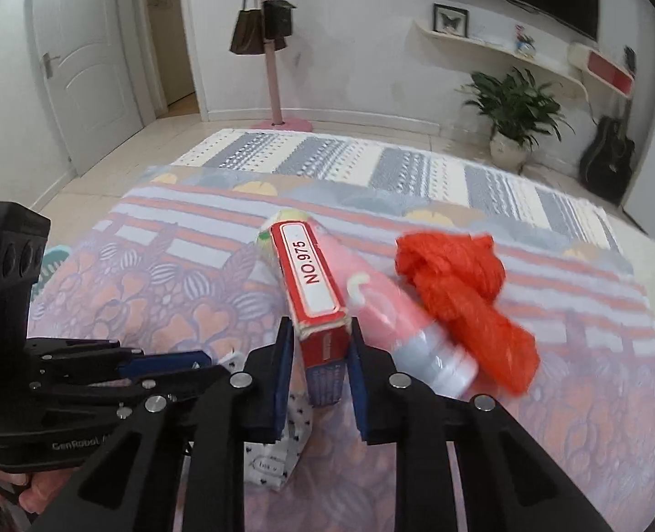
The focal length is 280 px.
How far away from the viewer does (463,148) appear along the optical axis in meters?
1.280

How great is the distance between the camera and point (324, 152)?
1.223ft

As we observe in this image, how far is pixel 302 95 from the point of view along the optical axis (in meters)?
1.406

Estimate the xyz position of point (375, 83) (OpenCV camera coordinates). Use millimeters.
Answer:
(261, -969, 1258)

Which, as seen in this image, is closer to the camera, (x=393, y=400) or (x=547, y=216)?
(x=393, y=400)

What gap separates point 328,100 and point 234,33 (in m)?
0.663

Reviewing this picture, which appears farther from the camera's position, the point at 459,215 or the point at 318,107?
the point at 318,107

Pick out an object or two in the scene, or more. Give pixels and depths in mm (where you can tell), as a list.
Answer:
- black guitar [609,155]
- potted plant [512,113]: 882 mm
- striped rug [367,159]: 358 mm
- pink coat stand [275,77]: 1158 mm
- red card box [317,277]: 112 mm
- white door [83,69]

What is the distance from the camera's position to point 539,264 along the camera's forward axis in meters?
0.220

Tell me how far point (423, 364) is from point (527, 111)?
128.8 centimetres

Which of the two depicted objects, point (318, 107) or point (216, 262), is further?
point (318, 107)

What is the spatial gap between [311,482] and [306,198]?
0.255 m

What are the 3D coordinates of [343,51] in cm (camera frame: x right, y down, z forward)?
(8.9, -112.4, 116.1)

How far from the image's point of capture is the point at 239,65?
132.9 centimetres

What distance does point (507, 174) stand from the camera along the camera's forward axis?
34.7cm

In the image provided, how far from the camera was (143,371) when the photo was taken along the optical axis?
13.7 cm

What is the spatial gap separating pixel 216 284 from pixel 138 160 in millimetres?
1666

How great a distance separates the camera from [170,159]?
1279 mm
